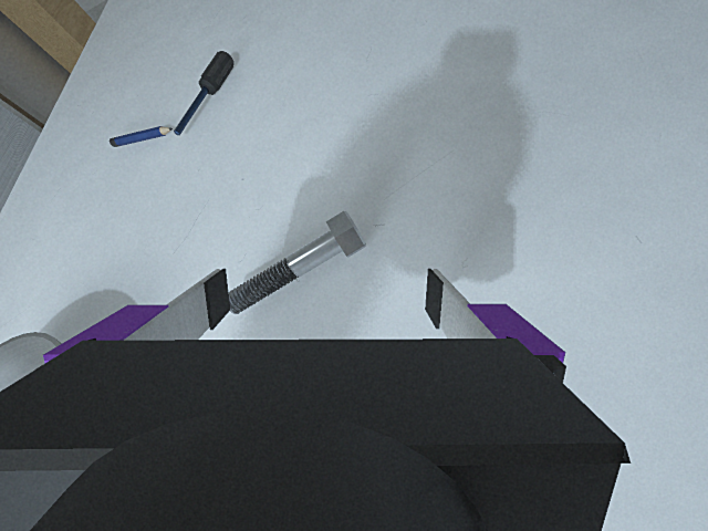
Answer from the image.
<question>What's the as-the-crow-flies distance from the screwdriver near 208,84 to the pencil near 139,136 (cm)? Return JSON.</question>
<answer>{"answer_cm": 9.9}</answer>
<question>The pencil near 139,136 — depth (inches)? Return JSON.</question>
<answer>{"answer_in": 14.3}</answer>
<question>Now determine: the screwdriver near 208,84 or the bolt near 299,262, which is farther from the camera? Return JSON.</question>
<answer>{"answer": "screwdriver"}</answer>
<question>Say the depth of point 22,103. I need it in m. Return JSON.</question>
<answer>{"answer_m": 1.375}</answer>
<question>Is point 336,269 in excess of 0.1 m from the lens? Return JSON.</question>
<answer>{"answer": true}</answer>
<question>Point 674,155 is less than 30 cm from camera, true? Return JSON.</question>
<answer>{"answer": true}</answer>
